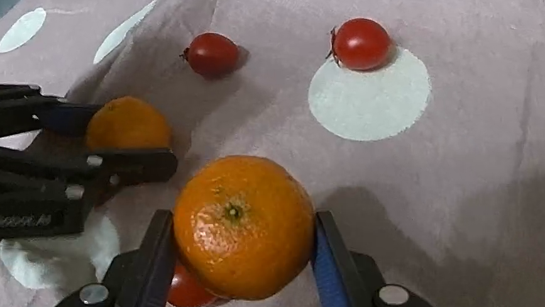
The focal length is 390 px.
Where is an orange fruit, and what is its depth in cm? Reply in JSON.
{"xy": [243, 217], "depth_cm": 9.9}
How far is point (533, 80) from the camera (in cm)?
15.6
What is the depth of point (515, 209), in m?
0.124
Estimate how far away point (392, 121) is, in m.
0.189
